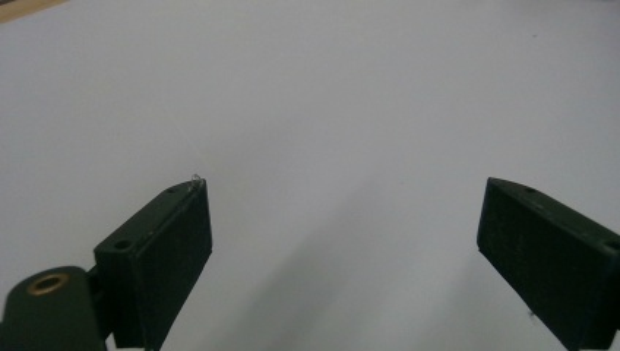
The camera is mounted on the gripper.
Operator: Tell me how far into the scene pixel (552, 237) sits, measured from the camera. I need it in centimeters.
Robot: about 7.1 centimeters
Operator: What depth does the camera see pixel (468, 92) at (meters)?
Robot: about 0.220 meters
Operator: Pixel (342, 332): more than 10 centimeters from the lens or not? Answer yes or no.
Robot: yes
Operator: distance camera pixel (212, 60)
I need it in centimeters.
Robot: about 24.0 centimeters
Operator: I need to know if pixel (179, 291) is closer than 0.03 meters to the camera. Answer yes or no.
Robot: no
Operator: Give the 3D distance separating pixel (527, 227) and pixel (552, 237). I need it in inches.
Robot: about 0.3 inches
